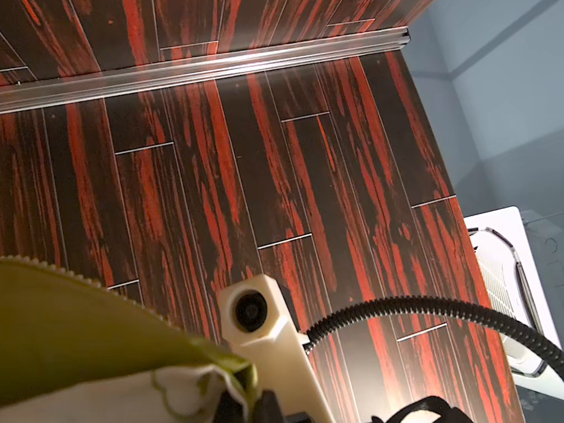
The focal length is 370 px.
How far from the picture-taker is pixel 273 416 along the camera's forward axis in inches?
3.38

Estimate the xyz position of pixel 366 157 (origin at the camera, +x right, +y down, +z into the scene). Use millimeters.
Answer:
(176, -107, 800)

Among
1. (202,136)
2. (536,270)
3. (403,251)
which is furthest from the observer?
(536,270)

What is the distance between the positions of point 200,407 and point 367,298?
2.272 ft

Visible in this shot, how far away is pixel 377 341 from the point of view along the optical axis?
2.430 ft

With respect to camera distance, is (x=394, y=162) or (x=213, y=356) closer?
(x=213, y=356)

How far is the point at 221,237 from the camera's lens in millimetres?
692

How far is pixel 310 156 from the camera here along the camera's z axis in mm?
768

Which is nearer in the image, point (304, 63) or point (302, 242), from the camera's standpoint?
point (302, 242)

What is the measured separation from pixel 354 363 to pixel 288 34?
611 millimetres

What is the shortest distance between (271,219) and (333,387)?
0.313 meters

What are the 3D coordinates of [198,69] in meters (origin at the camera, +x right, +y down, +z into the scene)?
(-0.168, -0.267, 0.718)

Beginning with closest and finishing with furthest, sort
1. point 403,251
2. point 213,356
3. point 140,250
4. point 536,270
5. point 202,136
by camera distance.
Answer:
point 213,356, point 140,250, point 202,136, point 403,251, point 536,270

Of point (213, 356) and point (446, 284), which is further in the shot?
point (446, 284)

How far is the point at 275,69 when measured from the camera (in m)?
0.783

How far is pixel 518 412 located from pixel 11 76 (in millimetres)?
1132

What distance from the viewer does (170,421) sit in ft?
0.293

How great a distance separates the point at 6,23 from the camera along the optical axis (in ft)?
1.558

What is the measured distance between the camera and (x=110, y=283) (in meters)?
0.626

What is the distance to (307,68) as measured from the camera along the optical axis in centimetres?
80.3

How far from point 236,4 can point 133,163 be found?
32.1 cm

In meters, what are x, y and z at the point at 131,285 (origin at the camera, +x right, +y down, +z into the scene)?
(-0.270, 0.124, 0.635)

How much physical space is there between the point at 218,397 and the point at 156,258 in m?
0.603
